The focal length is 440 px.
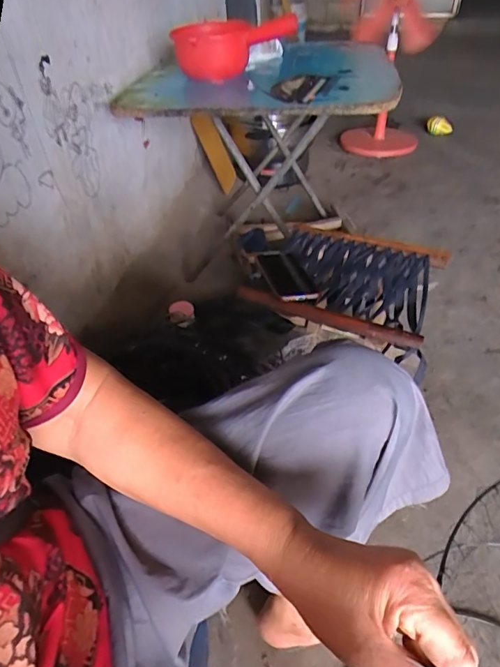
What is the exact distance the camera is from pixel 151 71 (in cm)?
107.5

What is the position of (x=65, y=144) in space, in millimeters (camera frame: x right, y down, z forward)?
(-333, -341, 806)

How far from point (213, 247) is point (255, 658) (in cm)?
97.4

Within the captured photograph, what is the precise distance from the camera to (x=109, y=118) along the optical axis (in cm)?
92.7

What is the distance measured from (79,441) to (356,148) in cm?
188.7

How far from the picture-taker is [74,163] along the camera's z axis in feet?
2.76

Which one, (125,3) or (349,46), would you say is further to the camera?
(349,46)

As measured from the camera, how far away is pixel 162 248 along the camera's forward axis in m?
1.25

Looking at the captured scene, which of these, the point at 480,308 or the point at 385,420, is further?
the point at 480,308

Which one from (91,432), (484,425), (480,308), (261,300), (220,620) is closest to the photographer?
(91,432)

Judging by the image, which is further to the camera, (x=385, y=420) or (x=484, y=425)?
(x=484, y=425)

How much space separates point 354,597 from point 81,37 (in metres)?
0.98

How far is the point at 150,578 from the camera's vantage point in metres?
0.36

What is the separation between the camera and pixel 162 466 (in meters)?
0.32

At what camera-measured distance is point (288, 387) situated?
35.8 cm

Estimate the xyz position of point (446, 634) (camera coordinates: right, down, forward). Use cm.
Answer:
(10.1, 15.5, 22.8)

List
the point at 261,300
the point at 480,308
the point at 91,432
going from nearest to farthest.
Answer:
1. the point at 91,432
2. the point at 261,300
3. the point at 480,308

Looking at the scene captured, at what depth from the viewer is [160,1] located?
3.543 feet

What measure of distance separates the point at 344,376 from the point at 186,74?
35.08 inches

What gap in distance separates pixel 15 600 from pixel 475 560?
68.9 centimetres

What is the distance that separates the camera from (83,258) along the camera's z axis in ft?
2.93

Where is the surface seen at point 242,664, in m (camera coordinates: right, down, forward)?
(-0.010, 0.450, 0.602)

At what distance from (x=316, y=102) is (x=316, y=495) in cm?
73.2
